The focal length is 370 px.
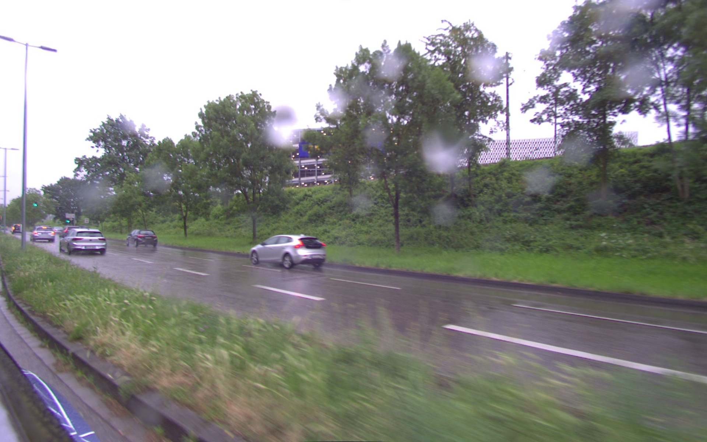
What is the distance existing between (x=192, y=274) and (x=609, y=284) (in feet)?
43.2

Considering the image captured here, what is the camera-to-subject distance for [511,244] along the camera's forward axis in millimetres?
18143

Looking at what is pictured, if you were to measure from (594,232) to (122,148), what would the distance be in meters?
72.2

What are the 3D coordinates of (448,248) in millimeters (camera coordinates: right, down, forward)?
(5357, 1505, 19603)

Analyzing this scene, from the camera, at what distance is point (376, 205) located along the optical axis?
104ft

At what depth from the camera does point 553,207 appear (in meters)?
20.5

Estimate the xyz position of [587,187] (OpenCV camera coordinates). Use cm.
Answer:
(1289, -170, 1973)

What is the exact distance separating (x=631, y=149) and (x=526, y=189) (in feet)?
22.7

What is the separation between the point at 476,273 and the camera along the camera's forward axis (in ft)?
40.9

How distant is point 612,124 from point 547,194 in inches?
197

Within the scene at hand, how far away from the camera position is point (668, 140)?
2049cm

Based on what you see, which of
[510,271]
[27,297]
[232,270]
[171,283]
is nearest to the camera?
[27,297]

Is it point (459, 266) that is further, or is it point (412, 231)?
point (412, 231)

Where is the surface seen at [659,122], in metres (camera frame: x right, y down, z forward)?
(9.06, -2.73, 10.68)

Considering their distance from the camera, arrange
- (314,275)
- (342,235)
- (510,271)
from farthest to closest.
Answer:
(342,235) → (314,275) → (510,271)

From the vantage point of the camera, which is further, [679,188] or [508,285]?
[679,188]

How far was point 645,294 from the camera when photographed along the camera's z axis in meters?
8.91

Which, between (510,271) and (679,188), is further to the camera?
(679,188)

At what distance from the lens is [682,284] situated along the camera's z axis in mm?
9335

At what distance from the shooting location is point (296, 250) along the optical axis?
48.4 ft

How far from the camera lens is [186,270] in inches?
565

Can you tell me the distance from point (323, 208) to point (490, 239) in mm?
20057

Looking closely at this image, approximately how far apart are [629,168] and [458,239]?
34.6ft
